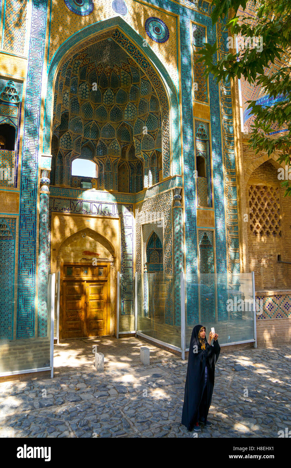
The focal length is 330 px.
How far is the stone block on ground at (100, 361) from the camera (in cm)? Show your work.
Edge pixels: (99, 352), (99, 371)
True span ≈ 38.0 cm
Span in the image = 371 − 352 = 19 px
Distance = focal length × true span / span in the image = 330 × 38.0 / 19 = 660.0 cm
